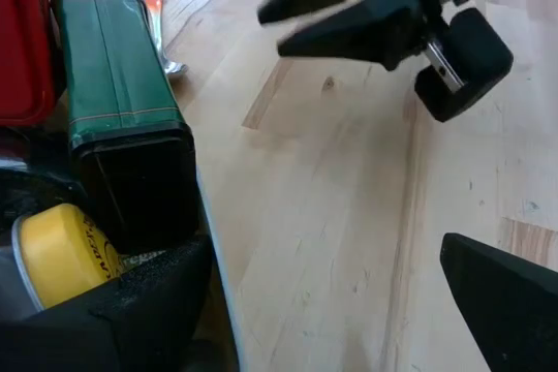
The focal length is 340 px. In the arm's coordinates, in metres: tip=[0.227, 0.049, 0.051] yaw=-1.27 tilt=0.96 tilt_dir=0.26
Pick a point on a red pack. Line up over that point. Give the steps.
Red pack: at (8, 39)
Going straight down, the gripper lands at: (312, 306)
Error right in the picture ≈ -0.084 m
Error up in the picture ≈ 0.031 m
Picture right, in the arm's axes = (cos(yaw), sin(yaw)) = (cos(-1.27), sin(-1.27)) = (0.296, -0.955)
Picture up, in the arm's axes = (-sin(yaw), cos(yaw)) = (0.955, 0.296)
Move = error right * picture right + error up * picture up = -0.084 * (0.296, -0.955) + 0.031 * (0.955, 0.296) = (0.005, 0.089) m
Goal = tip + move = (0.227, 0.049) + (0.005, 0.089) = (0.232, 0.138) m
Distance to move = sqrt(0.005^2 + 0.089^2) = 0.089 m
Lined up already (within 0.02 m)? 0.089 >= 0.02, so no
